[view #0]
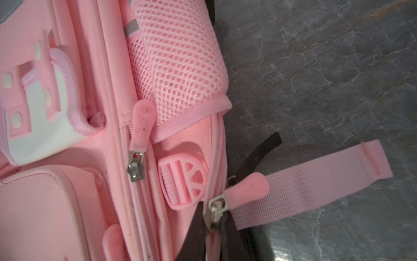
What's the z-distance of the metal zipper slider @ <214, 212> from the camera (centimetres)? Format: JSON {"result_cm": 7.9}
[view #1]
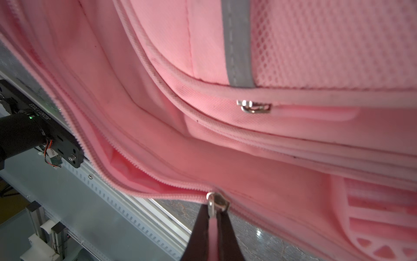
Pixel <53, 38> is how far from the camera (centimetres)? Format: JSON {"result_cm": 8.9}
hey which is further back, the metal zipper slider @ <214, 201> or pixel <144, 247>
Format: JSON {"result": "pixel <144, 247>"}
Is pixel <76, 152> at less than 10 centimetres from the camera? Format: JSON {"result": false}
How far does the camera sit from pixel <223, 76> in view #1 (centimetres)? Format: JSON {"result_cm": 6.1}
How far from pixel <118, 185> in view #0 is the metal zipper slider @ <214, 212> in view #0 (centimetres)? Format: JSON {"result_cm": 7.4}
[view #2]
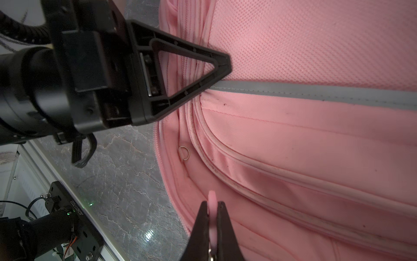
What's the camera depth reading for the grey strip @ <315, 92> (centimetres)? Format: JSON {"result_cm": 10.4}
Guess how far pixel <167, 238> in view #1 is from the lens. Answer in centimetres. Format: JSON {"result_cm": 29.9}
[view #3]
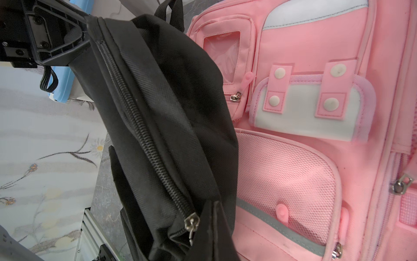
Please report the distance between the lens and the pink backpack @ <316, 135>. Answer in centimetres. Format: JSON {"result_cm": 15.3}
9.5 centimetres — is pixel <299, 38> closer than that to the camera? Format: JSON {"result": false}
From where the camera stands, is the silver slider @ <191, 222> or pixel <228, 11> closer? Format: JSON {"result": "silver slider @ <191, 222>"}
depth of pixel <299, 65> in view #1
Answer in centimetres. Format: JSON {"result_cm": 4.8}
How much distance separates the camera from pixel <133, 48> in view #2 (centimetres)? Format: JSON {"result_cm": 9.9}
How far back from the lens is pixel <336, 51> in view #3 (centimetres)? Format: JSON {"result_cm": 14.9}
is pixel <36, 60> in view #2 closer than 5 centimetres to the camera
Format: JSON {"result": false}
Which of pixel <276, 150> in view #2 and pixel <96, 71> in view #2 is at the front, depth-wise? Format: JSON {"result": "pixel <96, 71> in view #2"}
